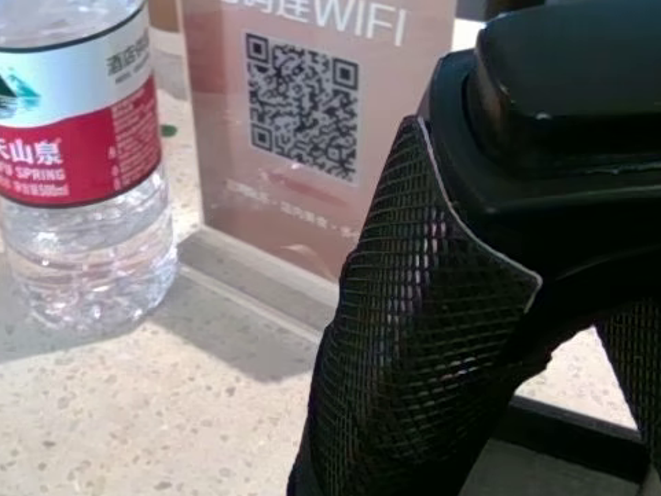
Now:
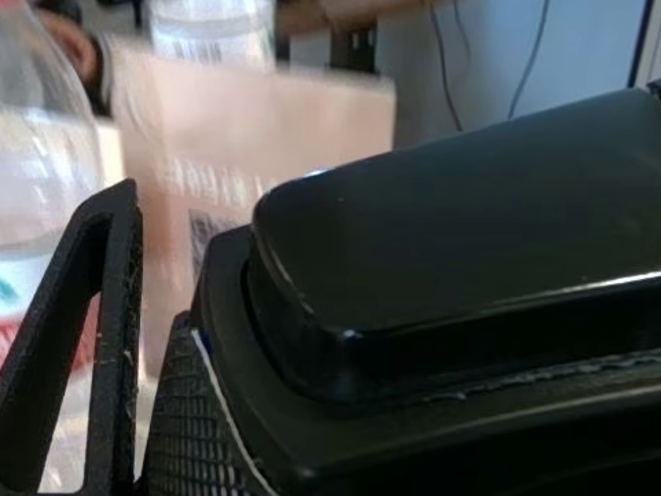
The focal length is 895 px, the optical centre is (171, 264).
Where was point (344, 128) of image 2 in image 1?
out of view
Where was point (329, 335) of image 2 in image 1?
on the gripper
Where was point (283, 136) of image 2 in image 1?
out of view
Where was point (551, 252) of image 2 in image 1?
on the gripper
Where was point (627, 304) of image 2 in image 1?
on the gripper
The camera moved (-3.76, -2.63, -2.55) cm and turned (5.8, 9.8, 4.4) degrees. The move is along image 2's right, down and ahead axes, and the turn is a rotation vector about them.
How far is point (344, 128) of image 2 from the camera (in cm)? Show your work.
Match in image 1: out of view, so can't triangulate
Depth by eye ≈ 27.3 cm
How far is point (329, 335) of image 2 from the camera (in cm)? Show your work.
Match in image 1: it moves with the camera, so can't triangulate
Depth by eye ≈ 7.3 cm
